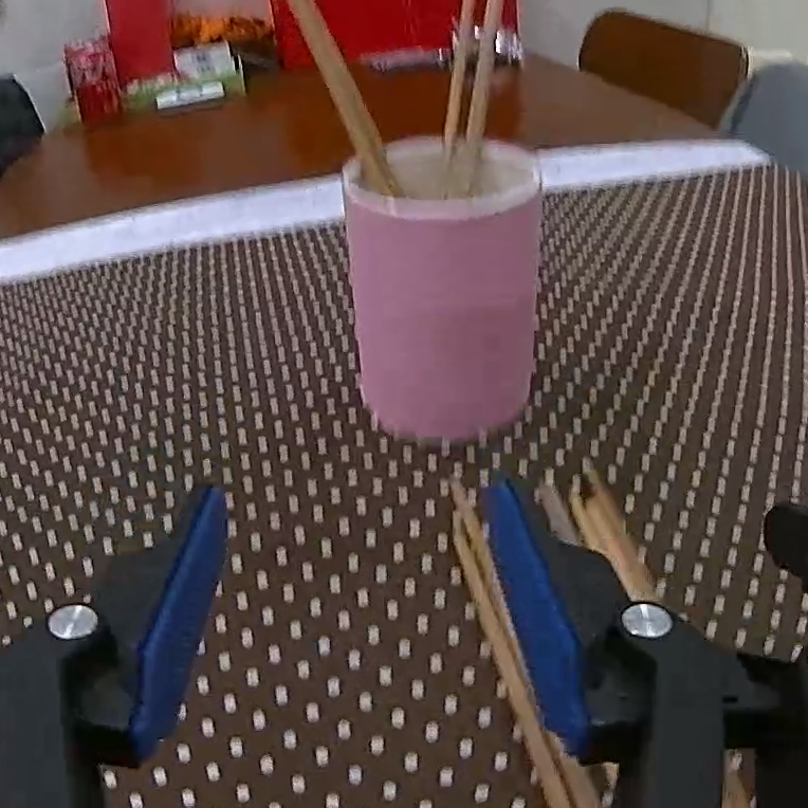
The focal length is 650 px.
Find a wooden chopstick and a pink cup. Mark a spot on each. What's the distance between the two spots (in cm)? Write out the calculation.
Wooden chopstick: at (374, 166), depth ≈ 26.4 cm
Pink cup: at (444, 276), depth ≈ 23.4 cm
Gap in the image plane ≈ 5.4 cm
Depth gap = 26.4 - 23.4 = 3.0 cm
Distance = √(gap in the image plane² + depth gap²) = √(5.4² + 3.0²) = 6.2 cm
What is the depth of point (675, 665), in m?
0.062
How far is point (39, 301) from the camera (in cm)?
41.1
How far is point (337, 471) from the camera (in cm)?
26.7
